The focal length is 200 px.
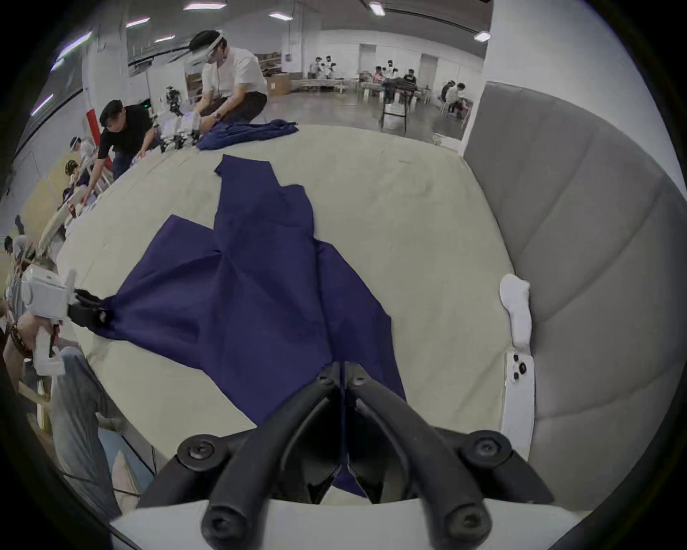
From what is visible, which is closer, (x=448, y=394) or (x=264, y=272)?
(x=448, y=394)

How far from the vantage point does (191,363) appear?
0.22m

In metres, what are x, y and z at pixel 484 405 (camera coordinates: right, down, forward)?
(0.200, 0.184, 0.205)

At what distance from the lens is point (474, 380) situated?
0.747 feet

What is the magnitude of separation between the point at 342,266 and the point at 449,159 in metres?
0.71

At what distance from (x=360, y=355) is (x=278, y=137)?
821 mm

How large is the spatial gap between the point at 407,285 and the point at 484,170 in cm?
55.2

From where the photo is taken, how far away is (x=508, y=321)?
28.0cm

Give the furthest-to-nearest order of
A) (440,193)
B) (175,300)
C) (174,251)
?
1. (440,193)
2. (174,251)
3. (175,300)

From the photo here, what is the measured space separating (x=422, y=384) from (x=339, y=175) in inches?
19.37

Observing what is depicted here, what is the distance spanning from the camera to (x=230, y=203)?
39.1 centimetres

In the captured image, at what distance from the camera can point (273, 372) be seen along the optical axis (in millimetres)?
195

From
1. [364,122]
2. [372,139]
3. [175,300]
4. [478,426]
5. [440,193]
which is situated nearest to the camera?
[478,426]

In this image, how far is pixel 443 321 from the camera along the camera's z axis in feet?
0.92

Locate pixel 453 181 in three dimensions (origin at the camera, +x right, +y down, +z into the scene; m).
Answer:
(0.349, -0.297, 0.540)

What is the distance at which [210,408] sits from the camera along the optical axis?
0.19 meters

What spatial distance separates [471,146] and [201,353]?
102.1 centimetres

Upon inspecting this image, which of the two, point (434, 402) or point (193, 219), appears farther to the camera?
point (193, 219)

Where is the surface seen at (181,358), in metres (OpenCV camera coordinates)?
(-0.233, 0.120, 0.217)

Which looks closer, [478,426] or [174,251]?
[478,426]

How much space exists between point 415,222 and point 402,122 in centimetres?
275.3

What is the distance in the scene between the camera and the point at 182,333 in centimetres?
23.4

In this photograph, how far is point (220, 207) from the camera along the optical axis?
387mm
